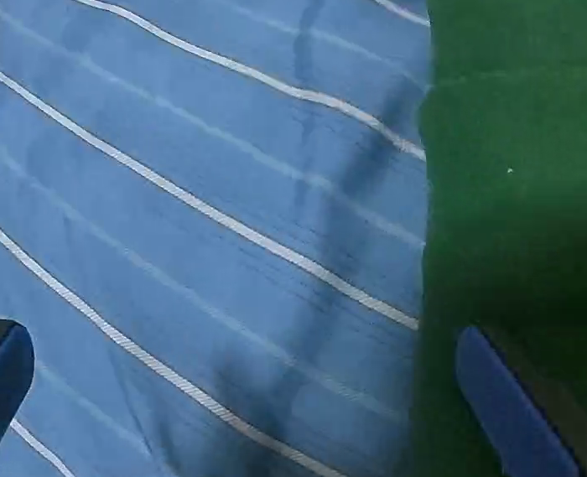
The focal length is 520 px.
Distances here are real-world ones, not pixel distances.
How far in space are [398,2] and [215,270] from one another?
15.9 centimetres

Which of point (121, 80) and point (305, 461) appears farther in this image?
point (121, 80)

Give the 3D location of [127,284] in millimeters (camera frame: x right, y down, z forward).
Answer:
(-72, 21, 216)

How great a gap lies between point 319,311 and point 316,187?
5.2 centimetres

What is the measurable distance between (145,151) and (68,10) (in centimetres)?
11.3

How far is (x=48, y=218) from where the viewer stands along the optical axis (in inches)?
8.95

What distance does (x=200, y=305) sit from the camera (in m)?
0.212

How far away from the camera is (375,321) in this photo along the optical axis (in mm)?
204

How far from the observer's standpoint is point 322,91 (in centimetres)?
23.0

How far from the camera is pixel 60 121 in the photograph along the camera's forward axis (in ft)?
0.787

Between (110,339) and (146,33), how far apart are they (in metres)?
0.157

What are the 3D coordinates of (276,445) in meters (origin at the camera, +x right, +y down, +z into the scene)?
(-0.005, 0.083, 0.195)

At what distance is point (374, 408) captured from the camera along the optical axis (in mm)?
195

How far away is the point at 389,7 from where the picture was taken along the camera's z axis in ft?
0.781

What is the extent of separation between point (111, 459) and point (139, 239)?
9.8cm

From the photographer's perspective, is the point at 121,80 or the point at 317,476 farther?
the point at 121,80

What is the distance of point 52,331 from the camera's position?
21.3 centimetres

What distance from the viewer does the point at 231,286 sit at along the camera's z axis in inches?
8.36

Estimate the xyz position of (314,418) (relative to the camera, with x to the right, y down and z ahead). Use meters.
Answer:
(0.009, 0.072, 0.196)

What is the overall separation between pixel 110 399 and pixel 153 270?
60mm
